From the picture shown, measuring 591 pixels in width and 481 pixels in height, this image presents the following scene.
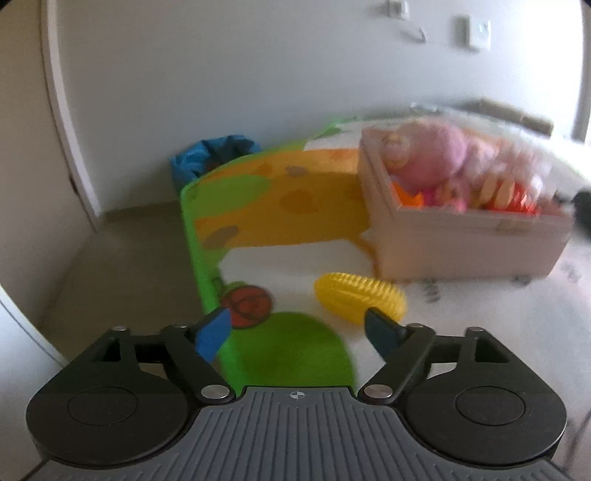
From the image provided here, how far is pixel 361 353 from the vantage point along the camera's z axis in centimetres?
16.8

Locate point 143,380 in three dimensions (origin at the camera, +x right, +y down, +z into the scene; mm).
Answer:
(-40, 36, 58)

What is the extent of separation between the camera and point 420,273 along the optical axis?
8.21 inches

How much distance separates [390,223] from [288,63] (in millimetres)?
986

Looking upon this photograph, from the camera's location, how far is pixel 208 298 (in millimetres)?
212

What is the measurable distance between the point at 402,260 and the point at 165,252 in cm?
104.9

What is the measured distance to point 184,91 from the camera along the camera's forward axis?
0.924m

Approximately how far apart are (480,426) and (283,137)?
3.815 feet

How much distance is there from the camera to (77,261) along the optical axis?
1021mm

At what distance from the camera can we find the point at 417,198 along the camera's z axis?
24.0 centimetres

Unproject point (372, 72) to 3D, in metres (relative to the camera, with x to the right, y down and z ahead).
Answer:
(0.302, -0.687, 0.930)

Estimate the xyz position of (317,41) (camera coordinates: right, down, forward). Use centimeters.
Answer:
(7.6, -76.8, 84.8)

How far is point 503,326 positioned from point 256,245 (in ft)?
0.758

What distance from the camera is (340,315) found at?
18.9cm

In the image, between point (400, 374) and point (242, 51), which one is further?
point (242, 51)

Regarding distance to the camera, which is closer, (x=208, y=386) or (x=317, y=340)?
(x=208, y=386)

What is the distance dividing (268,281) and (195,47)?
41.42 inches

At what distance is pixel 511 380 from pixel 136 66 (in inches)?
50.90

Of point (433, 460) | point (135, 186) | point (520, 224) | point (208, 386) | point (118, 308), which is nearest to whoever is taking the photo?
point (433, 460)

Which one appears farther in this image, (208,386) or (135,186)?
(135,186)

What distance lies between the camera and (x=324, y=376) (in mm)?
157

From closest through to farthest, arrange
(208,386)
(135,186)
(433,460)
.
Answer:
(433,460) < (208,386) < (135,186)

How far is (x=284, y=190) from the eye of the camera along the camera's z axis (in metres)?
0.331
